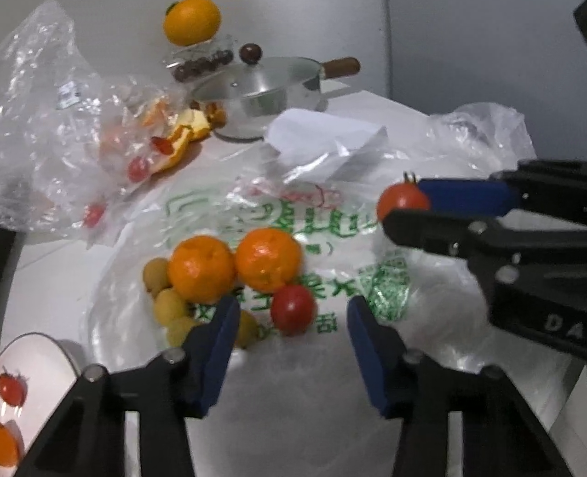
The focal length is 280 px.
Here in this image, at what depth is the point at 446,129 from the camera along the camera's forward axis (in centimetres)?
19.5

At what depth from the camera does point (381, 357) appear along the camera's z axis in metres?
0.08

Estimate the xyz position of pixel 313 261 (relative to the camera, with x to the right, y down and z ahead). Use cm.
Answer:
(1.4, 1.6, 19.3)

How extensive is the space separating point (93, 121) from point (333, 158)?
26.0 cm

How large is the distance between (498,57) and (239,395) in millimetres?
523

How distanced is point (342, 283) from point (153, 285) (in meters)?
0.12

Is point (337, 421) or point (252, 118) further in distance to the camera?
point (252, 118)

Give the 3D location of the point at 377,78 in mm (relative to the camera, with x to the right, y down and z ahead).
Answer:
(252, -474, 716)

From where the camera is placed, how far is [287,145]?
17.9 centimetres

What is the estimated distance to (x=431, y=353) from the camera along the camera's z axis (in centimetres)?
13.4

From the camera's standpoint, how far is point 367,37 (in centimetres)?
60.9

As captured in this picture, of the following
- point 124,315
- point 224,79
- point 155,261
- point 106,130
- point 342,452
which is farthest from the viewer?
point 224,79

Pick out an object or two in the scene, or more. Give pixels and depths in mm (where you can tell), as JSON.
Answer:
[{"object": "white plate", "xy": [41, 349]}, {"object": "smaller tomato", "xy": [294, 315], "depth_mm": 148}, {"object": "small tomato", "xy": [12, 388]}, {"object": "crumpled clear bag", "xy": [41, 119]}, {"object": "lidded steel pot", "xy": [261, 92]}]

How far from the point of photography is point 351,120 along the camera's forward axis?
7.79 inches

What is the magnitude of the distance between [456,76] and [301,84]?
1.002 ft

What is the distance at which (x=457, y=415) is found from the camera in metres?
0.11

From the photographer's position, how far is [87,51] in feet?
1.08
